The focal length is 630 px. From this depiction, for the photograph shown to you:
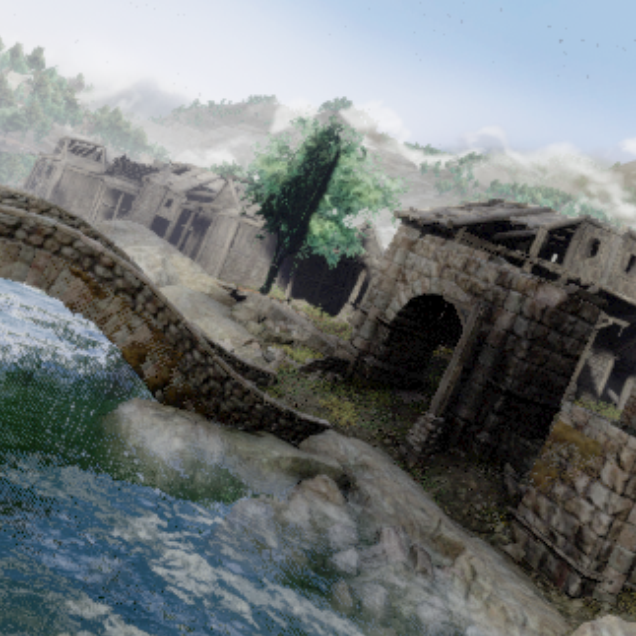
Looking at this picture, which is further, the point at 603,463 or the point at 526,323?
the point at 526,323

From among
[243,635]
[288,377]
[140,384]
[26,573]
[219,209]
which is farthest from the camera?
[219,209]

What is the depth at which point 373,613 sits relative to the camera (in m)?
13.6

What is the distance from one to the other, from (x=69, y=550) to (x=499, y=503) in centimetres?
1152

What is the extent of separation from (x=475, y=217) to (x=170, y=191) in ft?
113

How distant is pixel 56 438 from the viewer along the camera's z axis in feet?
50.8

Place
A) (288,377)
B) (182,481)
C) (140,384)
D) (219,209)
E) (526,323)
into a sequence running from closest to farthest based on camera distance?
(182,481), (140,384), (526,323), (288,377), (219,209)

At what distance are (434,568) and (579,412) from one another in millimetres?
5073

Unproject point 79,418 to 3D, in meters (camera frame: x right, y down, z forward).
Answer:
(-6.53, 2.70, 16.99)

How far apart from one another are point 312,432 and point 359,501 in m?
3.08

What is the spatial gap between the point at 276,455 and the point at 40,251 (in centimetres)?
783

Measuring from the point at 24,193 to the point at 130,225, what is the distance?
3177cm

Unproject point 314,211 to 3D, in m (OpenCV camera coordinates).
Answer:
(-0.42, -7.34, 42.91)

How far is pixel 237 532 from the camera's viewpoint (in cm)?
1411

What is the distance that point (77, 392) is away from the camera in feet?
60.7

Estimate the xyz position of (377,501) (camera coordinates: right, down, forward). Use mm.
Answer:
(1288, 4423, 17365)

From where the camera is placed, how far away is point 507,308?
21695 mm

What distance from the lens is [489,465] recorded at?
67.8 feet

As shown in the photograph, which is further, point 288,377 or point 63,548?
point 288,377

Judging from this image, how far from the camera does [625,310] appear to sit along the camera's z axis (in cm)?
3673

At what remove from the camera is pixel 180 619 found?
11.5 meters

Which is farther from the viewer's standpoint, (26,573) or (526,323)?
(526,323)

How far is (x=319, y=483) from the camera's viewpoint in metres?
16.6
